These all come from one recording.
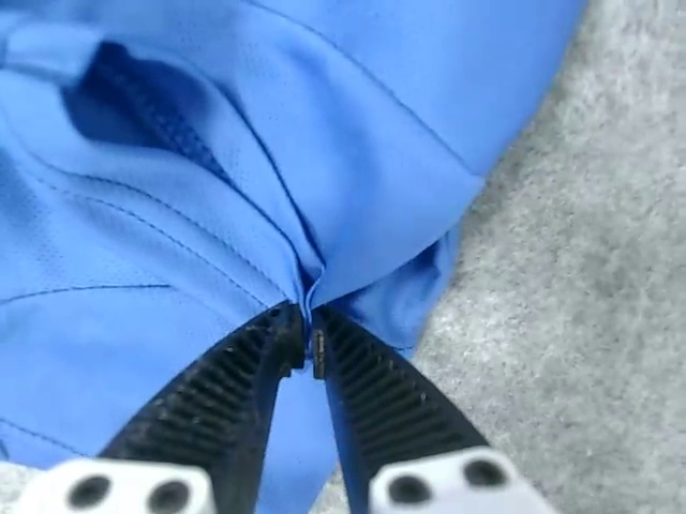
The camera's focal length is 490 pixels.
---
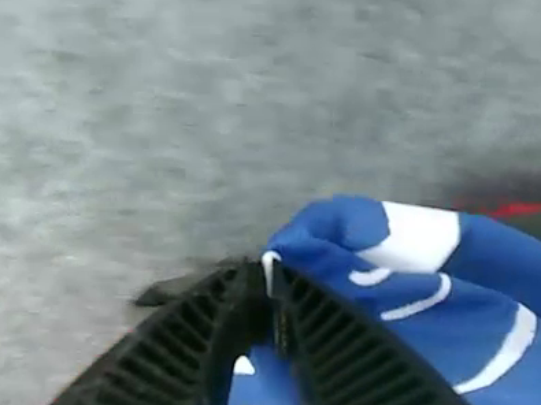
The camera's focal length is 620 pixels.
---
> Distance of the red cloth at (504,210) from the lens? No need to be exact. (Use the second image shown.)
roughly 17 cm
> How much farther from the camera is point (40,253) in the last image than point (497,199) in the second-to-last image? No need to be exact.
6 cm
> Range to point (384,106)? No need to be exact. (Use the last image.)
roughly 16 cm
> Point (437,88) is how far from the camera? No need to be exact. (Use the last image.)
roughly 16 cm
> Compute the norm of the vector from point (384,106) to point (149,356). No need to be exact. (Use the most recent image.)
roughly 9 cm
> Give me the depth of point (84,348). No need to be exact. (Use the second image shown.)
roughly 20 cm
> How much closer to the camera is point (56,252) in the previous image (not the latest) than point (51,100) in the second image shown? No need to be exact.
3 cm
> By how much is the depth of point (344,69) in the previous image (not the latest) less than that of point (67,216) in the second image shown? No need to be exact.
7 cm
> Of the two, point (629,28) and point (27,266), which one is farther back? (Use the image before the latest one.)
point (27,266)
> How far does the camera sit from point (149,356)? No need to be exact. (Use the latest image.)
roughly 10 cm
